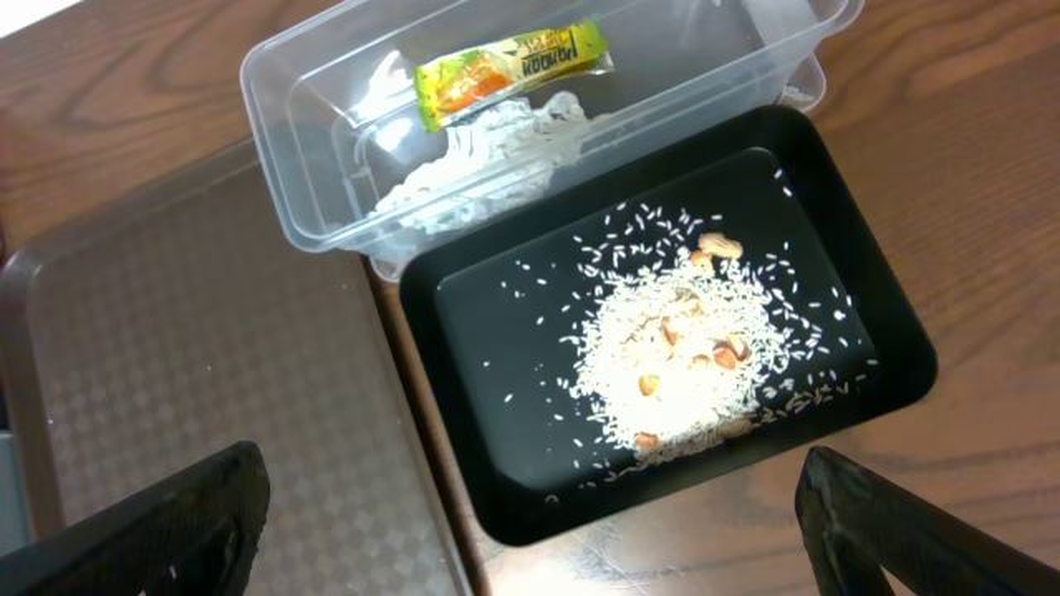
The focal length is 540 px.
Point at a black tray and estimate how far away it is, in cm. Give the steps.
Location: (731, 173)
Opposite edges: (441, 407), (873, 241)
Size in the image = √((873 − 441)² + (407 − 241)²) = 463 px
Real size ≈ 27.6 cm
Distance from the camera = focal length × real size ÷ size in the image = 540 × 27.6 ÷ 463 = 32.2 cm
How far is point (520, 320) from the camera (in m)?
0.364
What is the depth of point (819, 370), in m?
0.329
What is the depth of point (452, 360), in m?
0.367
